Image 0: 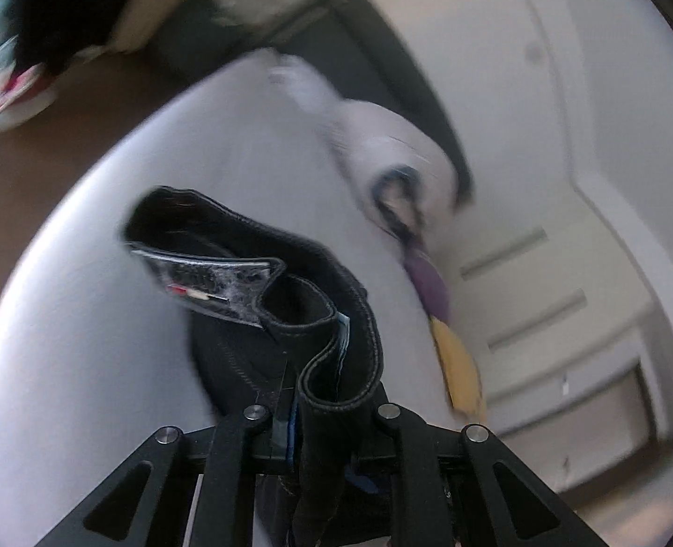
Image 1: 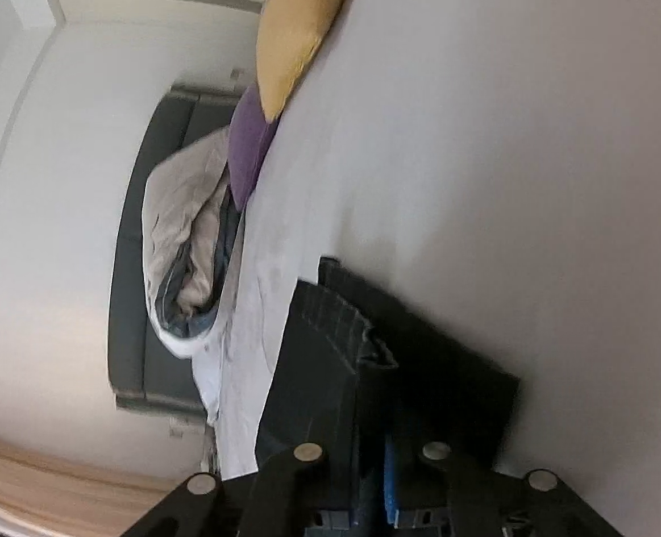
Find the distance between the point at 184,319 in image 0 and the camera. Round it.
29 cm
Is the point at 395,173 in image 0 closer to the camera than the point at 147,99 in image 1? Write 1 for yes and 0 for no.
1
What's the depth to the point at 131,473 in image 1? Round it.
182 cm
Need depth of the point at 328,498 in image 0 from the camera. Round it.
9 cm
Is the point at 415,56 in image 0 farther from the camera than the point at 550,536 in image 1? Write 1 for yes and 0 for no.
1
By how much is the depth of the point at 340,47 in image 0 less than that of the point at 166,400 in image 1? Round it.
51 cm
